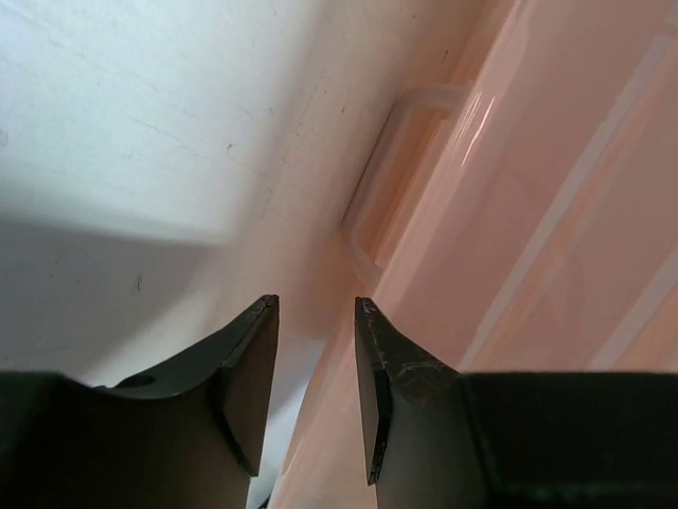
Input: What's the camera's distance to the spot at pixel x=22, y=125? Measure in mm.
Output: about 78 mm
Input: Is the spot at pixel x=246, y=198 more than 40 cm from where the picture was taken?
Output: no
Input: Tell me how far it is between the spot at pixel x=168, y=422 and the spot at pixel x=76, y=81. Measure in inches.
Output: about 2.8 in
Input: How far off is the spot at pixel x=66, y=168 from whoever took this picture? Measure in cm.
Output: about 9.0 cm
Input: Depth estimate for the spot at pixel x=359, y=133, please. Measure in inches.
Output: about 8.6 in
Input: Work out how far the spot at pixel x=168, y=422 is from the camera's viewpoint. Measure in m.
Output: about 0.056 m
